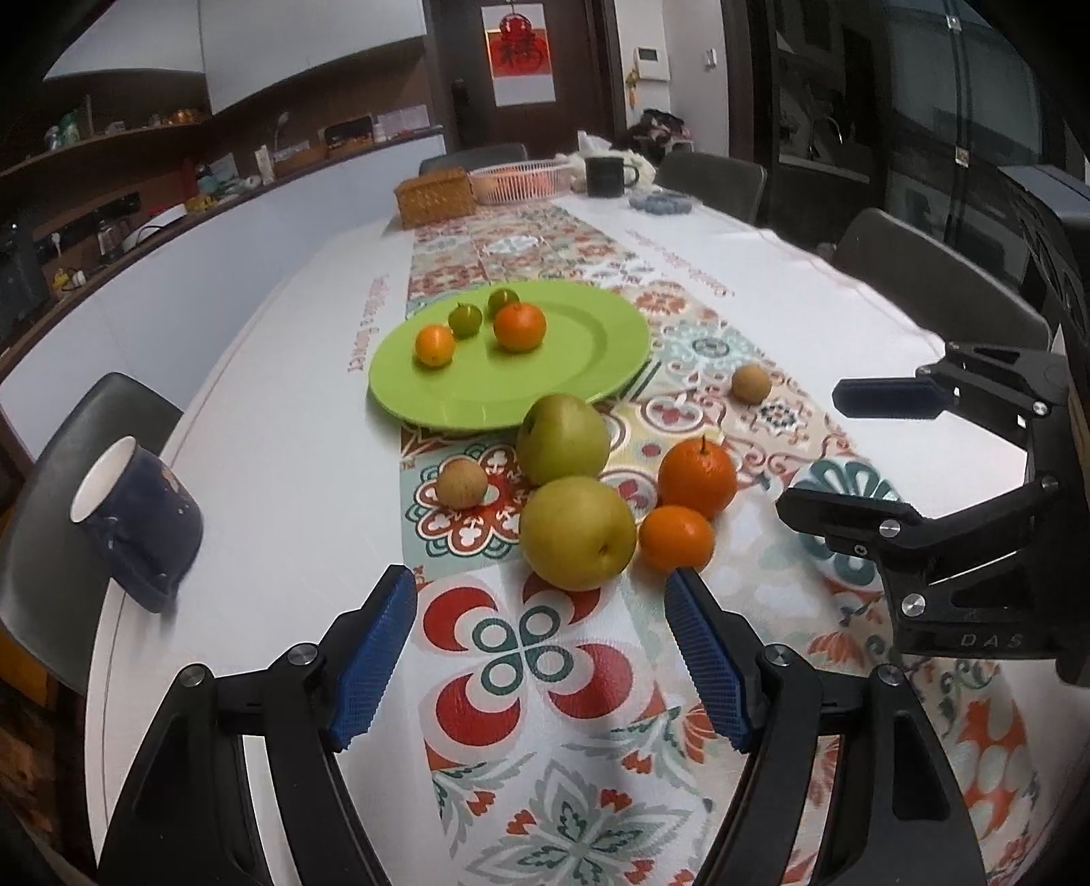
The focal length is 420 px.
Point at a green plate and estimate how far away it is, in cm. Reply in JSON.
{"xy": [596, 343], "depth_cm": 31.7}
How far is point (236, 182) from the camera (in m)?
1.30
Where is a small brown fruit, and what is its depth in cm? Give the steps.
Pixel: (463, 481)
Endpoints: (451, 509), (472, 461)
Size in the image = sqrt((472 - 451)^2 + (509 - 461)^2) = 52 px
Actual size ≈ 2.7 cm
Depth = focal length * actual size / size in the image = 420 * 2.7 / 52 = 21.8 cm
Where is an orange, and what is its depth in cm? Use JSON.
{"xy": [675, 536], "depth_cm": 17.1}
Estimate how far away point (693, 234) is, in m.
0.55
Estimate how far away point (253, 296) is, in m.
1.28
